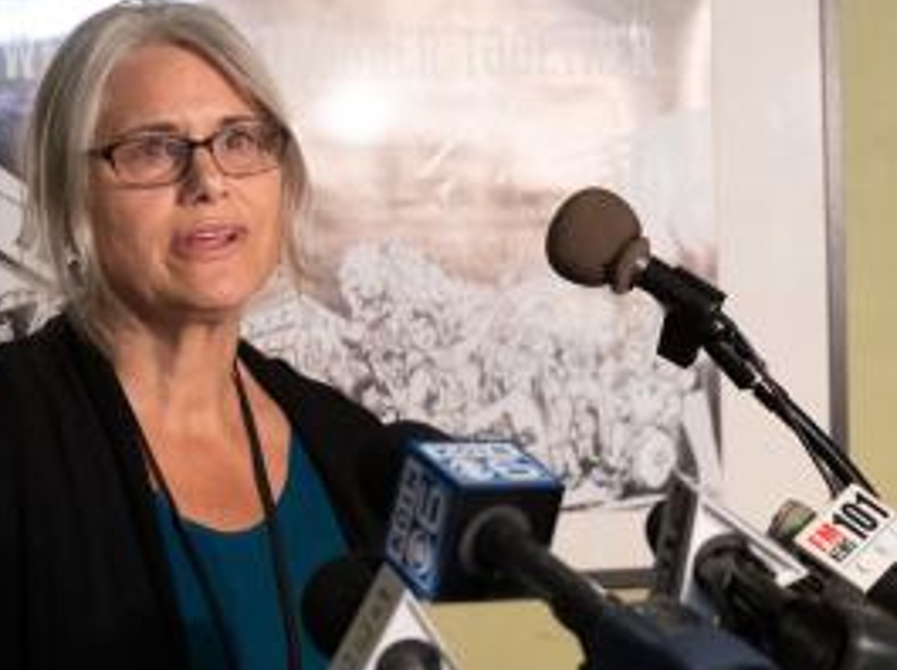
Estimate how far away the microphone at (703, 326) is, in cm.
370.3
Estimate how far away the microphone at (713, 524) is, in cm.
343.2
